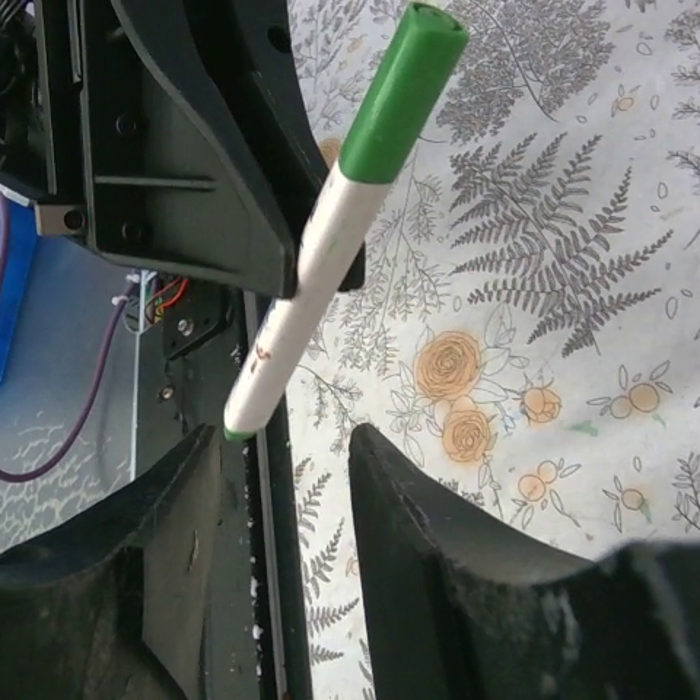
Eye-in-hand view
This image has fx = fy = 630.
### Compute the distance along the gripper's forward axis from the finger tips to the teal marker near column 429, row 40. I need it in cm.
2.4

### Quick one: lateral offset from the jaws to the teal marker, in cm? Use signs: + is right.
+2.4

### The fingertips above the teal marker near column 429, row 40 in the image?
no

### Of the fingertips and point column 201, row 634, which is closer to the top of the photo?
the fingertips

